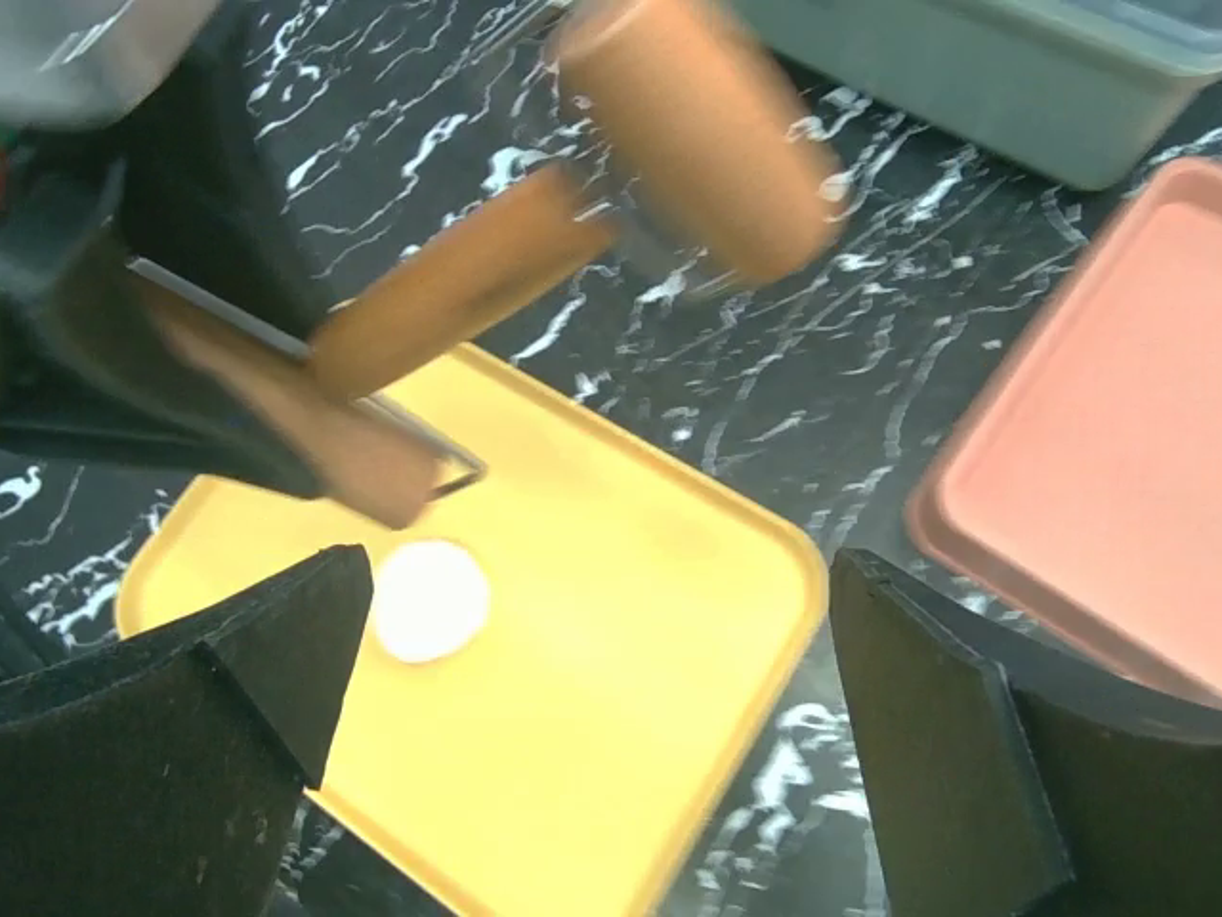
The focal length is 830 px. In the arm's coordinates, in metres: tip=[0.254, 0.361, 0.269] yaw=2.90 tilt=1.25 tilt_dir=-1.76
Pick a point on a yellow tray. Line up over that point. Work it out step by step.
Yellow tray: pixel (537, 755)
Where the gripper would land: (693, 699)
Offset right in the image: about -0.073 m
Offset up in the image: about -0.023 m
Image right, in the arm's axes = (cos(yaw), sin(yaw)) = (cos(2.90), sin(2.90)) = (-0.971, 0.239)
Image up, in the arm's axes = (-sin(yaw), cos(yaw)) = (-0.239, -0.971)
Move = offset right * image right + offset up * image up = -0.073 * (-0.971, 0.239) + (-0.023) * (-0.239, -0.971) = (0.076, 0.005) m
New position = tip + move = (0.254, 0.361) + (0.076, 0.005) = (0.330, 0.366) m
Distance to move = sqrt(0.076^2 + 0.005^2) = 0.076 m
Lined up before moving (within 0.02 m)? 0.076 >= 0.02, so no
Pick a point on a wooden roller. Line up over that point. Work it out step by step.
Wooden roller: pixel (694, 100)
Where the gripper would land: (693, 699)
Offset right in the image: about 0.023 m
Offset up in the image: about 0.071 m
Image right, in the arm's axes = (cos(yaw), sin(yaw)) = (cos(2.90), sin(2.90)) = (-0.971, 0.239)
Image up, in the arm's axes = (-sin(yaw), cos(yaw)) = (-0.239, -0.971)
Move = offset right * image right + offset up * image up = 0.023 * (-0.971, 0.239) + 0.071 * (-0.239, -0.971) = (-0.039, -0.063) m
New position = tip + move = (0.254, 0.361) + (-0.039, -0.063) = (0.215, 0.298) m
Distance to move = sqrt((-0.039)^2 + (-0.063)^2) = 0.074 m
Lined up before moving (within 0.02 m)? 0.074 >= 0.02, so no
